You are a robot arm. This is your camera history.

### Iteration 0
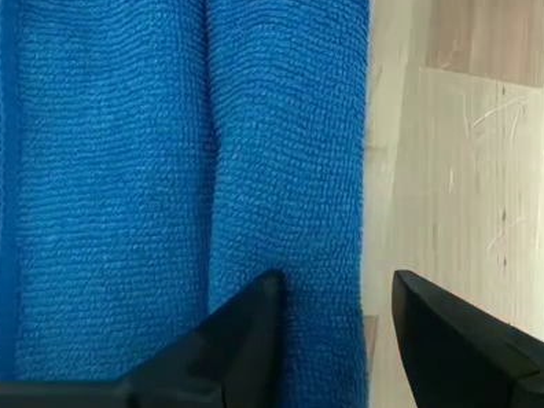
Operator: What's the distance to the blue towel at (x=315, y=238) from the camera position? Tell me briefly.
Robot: Approximately 10.2 cm.
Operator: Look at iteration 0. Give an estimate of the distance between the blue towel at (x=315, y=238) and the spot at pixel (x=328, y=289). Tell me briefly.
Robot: Best guess: 1.2 cm.

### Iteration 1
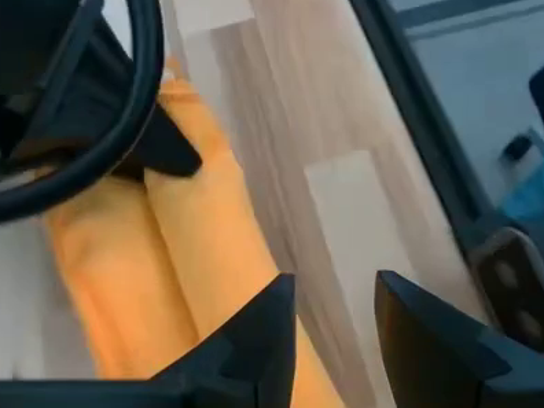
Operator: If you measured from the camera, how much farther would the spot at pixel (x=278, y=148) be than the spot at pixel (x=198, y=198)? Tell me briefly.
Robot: Around 4.8 cm deeper.
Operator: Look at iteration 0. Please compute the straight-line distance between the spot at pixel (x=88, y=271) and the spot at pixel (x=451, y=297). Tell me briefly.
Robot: Just about 8.0 cm.

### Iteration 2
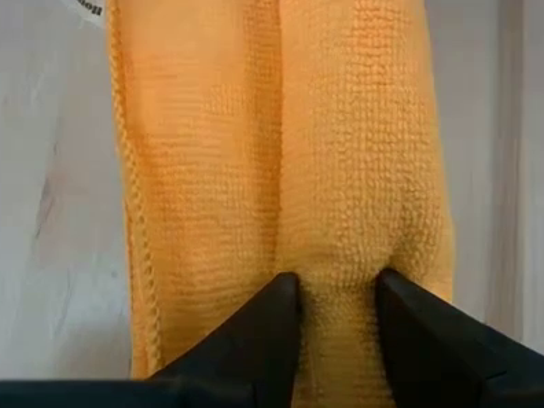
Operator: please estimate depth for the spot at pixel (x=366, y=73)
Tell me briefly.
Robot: I'd say 10.4 cm.
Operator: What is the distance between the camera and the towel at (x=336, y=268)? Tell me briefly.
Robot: The camera is 10.0 cm from the towel at (x=336, y=268).
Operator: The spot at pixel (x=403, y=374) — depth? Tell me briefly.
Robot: It's 8.3 cm away.
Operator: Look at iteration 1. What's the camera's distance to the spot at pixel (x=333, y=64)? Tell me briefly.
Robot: Estimated at 25.0 cm.
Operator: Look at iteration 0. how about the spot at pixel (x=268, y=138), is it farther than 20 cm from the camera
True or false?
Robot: False
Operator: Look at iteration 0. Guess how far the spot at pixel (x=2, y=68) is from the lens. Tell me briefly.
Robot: I'd say 10.8 cm.
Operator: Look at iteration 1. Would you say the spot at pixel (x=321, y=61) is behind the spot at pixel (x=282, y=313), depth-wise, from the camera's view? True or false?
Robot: True
